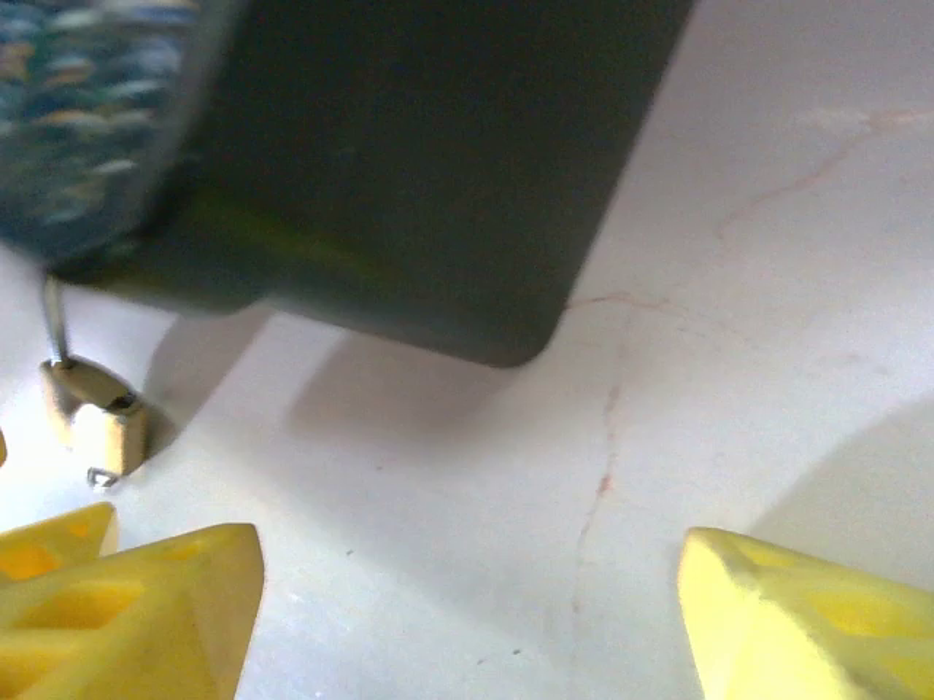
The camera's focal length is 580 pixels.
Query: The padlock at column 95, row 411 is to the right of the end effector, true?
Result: No
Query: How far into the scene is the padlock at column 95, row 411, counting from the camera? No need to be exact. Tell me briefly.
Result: Roughly 16cm from the viewpoint.
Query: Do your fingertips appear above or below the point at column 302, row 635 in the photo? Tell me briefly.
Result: In the photo, the fingertips are above the point at column 302, row 635.
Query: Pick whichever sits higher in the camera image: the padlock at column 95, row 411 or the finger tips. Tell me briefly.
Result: In the camera image, the padlock at column 95, row 411 appears higher than the finger tips.
